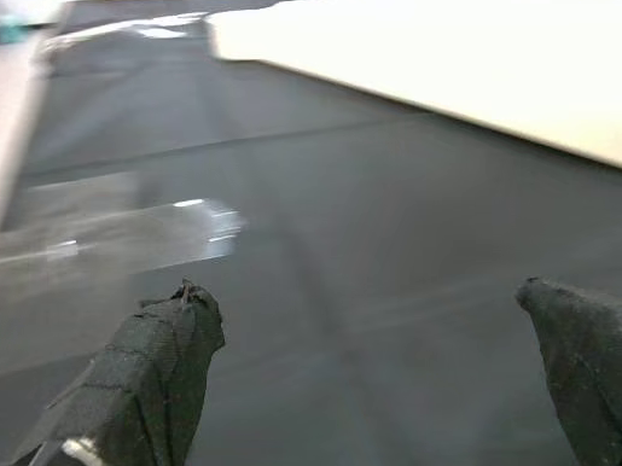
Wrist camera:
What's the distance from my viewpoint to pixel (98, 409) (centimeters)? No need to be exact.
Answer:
6 centimetres
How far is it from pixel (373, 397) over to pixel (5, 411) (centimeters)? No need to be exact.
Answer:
13 centimetres
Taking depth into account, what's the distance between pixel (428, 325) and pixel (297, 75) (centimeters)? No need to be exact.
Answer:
30 centimetres
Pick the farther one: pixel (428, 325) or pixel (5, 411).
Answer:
pixel (428, 325)
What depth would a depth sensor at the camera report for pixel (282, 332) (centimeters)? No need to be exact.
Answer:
21 centimetres
